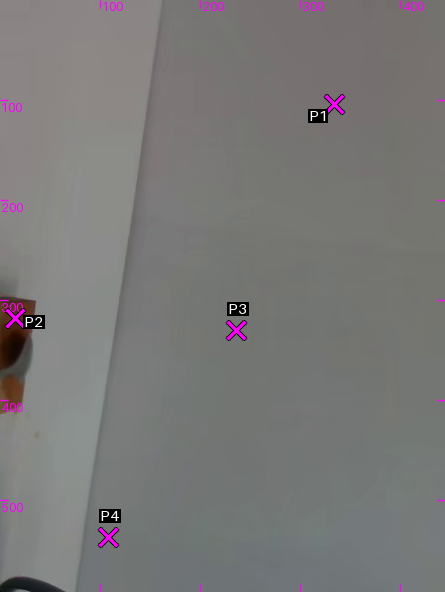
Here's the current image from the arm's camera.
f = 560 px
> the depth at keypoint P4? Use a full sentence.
The camera sees keypoint P4 at a depth of 51.5 cm.
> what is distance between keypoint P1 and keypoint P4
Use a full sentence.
The Euclidean distance from keypoint P1 to keypoint P4 measures 43.3 cm.
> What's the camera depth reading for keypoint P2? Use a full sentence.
The camera sees keypoint P2 at a depth of 29.6 cm.
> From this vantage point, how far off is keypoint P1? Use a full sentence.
The scene depth at keypoint P1 is 49.0 cm.
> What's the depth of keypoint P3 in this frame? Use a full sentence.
The scene depth at keypoint P3 is 50.0 cm.
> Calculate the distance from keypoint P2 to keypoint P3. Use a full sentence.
Taking depth into account, keypoint P2 and keypoint P3 are 23.8 cm apart.
